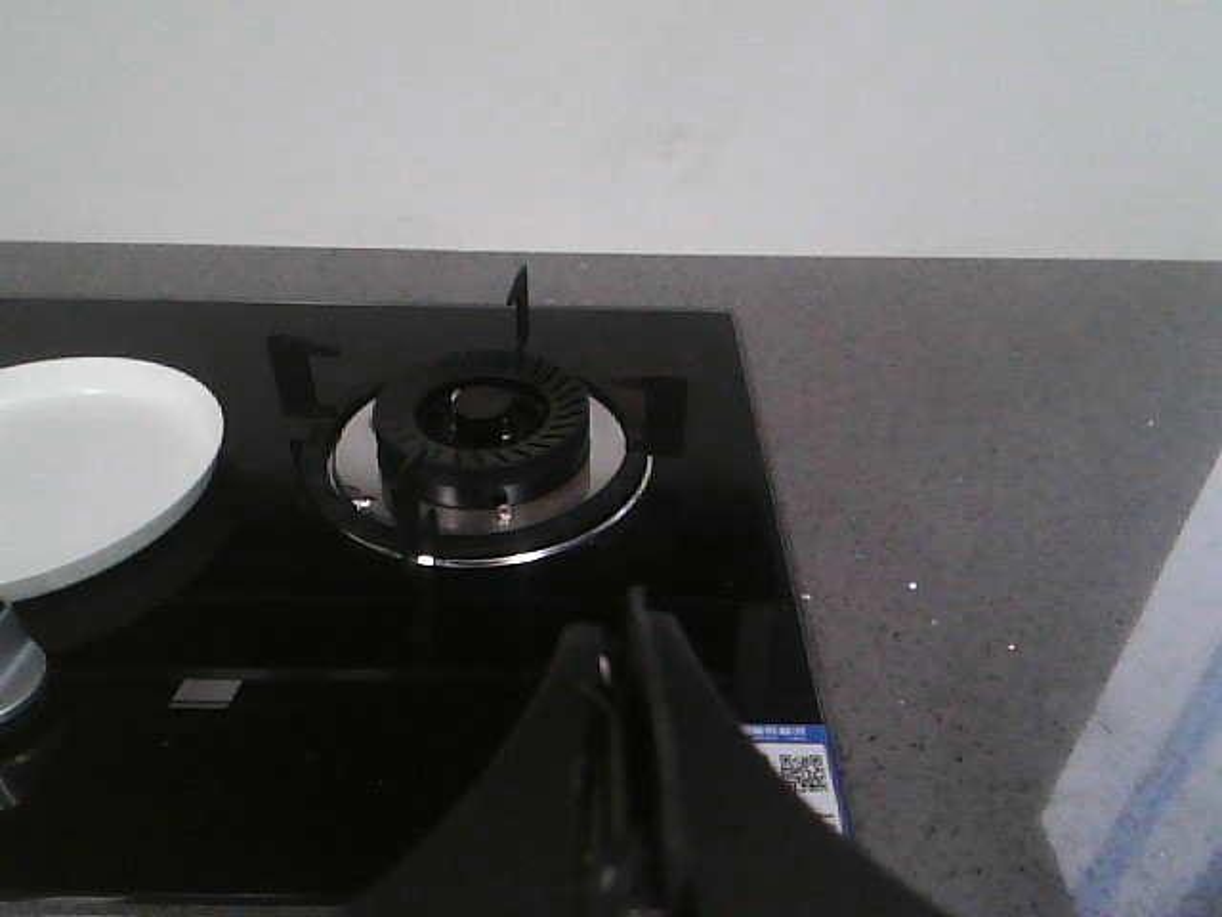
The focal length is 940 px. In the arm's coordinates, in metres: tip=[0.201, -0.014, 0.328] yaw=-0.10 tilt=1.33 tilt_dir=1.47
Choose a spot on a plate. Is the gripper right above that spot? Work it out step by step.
Plate: at (86, 465)
Going straight down, the gripper lands: below the image
Gap right in the image ≈ -0.267 m
Gap up in the image ≈ 0.306 m
Image right, in the arm's axes = (cos(yaw), sin(yaw)) = (cos(-0.10), sin(-0.10)) = (0.995, -0.100)
Image up, in the arm's axes = (-sin(yaw), cos(yaw)) = (0.100, 0.995)
Move = gap right · image right + gap up · image up = -0.267 · (0.995, -0.100) + 0.306 · (0.100, 0.995) = (-0.235, 0.331) m
New position = tip + move = (0.201, -0.014) + (-0.235, 0.331) = (-0.034, 0.317) m
Length of the move = √((-0.235)² + 0.331²) = 0.406 m
Lined up (within 0.02 m)? 0.406 ≥ 0.02, so no
